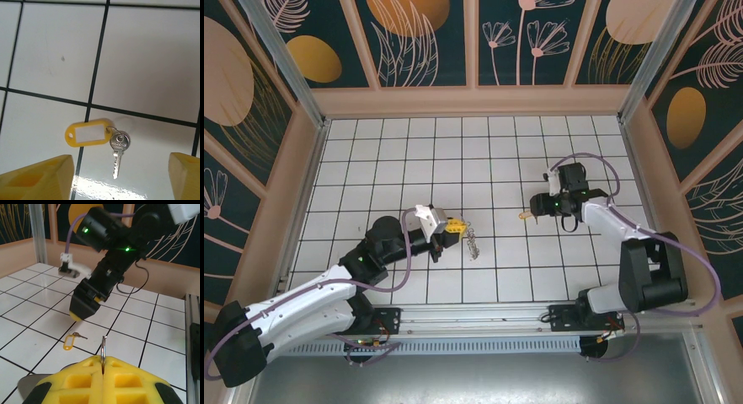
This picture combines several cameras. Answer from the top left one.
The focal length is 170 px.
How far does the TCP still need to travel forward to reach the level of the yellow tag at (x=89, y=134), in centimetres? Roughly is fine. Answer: 6 cm.
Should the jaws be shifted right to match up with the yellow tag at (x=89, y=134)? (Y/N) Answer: N.
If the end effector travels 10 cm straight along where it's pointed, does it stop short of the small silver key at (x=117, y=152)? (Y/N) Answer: N.
